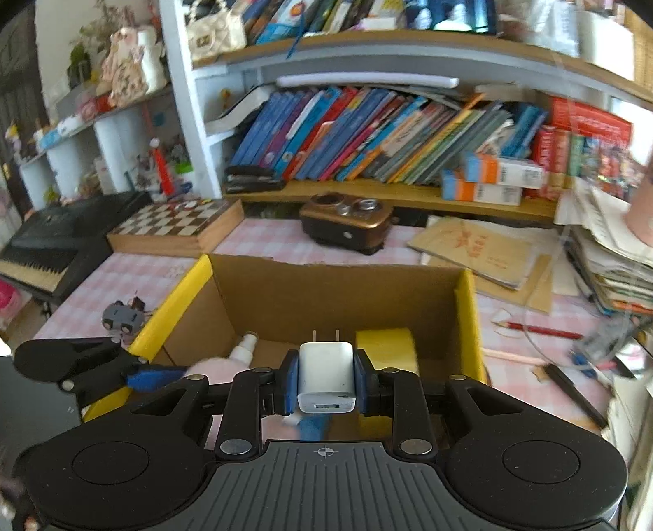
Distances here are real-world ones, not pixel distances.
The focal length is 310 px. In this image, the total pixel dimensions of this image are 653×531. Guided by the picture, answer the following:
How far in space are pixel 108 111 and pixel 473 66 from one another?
34.50 inches

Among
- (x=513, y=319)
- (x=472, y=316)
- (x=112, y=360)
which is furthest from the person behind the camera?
(x=513, y=319)

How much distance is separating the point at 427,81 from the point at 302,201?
0.32 meters

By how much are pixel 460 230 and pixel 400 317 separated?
283 mm

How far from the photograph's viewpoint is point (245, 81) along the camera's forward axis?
0.69 meters

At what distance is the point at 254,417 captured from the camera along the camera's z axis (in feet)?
0.21

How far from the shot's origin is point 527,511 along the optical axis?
0.100ft

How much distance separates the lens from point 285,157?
600 millimetres

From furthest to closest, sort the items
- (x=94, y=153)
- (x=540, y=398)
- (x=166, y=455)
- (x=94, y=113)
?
(x=94, y=153) → (x=94, y=113) → (x=540, y=398) → (x=166, y=455)

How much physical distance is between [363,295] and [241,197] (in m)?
0.43

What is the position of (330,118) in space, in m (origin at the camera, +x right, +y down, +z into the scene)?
(0.007, -0.278, 0.534)

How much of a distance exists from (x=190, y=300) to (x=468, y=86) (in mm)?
591

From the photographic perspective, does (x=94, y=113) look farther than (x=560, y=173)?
Yes

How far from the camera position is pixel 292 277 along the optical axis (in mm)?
268

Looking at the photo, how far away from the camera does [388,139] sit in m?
0.53

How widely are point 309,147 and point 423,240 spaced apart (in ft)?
0.94

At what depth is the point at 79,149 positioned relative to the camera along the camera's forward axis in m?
0.87

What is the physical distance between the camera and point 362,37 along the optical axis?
372mm

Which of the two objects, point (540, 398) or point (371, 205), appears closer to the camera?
point (540, 398)

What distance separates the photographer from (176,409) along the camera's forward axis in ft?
0.21

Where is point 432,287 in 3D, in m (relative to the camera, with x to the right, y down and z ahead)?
(0.086, 0.017, 0.238)

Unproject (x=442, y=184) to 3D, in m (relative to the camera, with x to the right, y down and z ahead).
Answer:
(0.207, -0.147, 0.510)

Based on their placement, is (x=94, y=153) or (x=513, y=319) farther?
(x=94, y=153)
